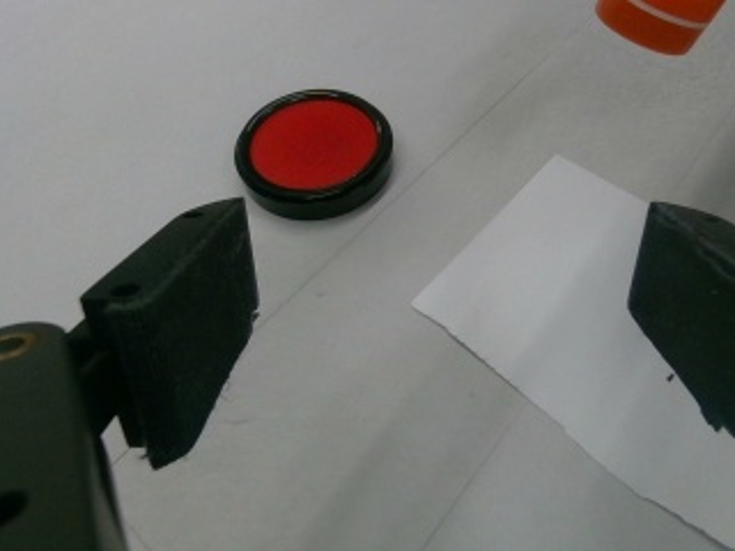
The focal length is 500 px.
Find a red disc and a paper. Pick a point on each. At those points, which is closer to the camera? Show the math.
Red disc: pixel (315, 138), depth: about 21.9 cm
Paper: pixel (527, 297), depth: about 18.9 cm
Comparison: 18.9 < 21.9
Closer: paper
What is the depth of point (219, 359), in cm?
8.5
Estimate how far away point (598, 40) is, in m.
0.27
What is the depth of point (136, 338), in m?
0.07
